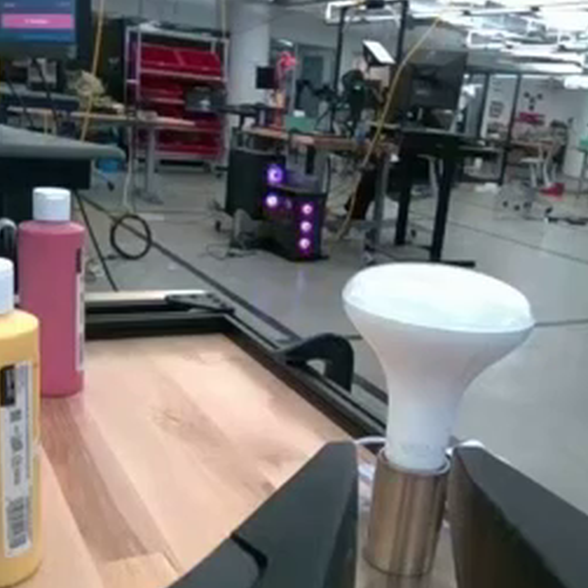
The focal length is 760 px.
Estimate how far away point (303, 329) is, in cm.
386.2
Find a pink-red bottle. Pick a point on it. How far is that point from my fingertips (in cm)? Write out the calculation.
Where the fingertips would meet: pixel (405, 474), depth ~ 10.9 cm
Pink-red bottle: pixel (48, 249), depth ~ 57.7 cm
Forward = object depth - fingertip depth = 57.7 - 10.9 = 46.8 cm
Right of the fingertips ~ -22.6 cm
Down from the fingertips ~ -9.1 cm
Distance = sqrt(forward**2 + right**2 + down**2) = sqrt(46.8**2 + (-22.6)**2 + (-9.1)**2) = 52.8 cm
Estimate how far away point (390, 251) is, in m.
5.61
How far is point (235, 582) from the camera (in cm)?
6.6
